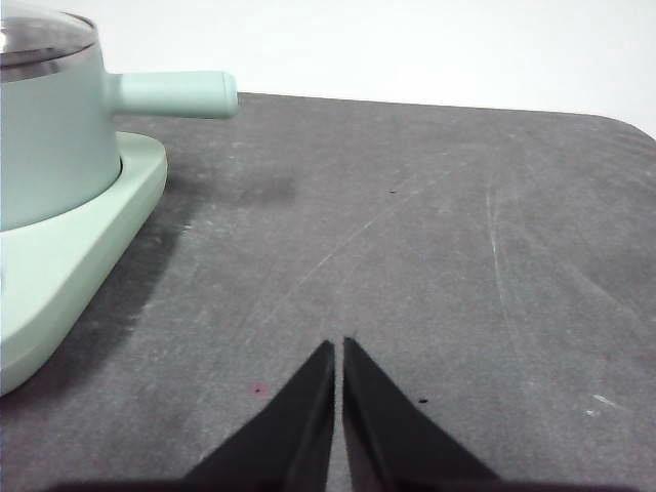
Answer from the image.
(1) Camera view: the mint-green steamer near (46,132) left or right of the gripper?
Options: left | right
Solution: left
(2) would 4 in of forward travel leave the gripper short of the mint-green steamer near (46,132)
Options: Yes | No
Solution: Yes
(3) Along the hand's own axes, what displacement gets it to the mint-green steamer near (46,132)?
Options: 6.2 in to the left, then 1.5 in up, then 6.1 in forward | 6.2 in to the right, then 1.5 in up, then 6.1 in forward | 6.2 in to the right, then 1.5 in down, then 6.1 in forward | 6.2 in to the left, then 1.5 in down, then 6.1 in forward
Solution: 6.2 in to the left, then 1.5 in up, then 6.1 in forward
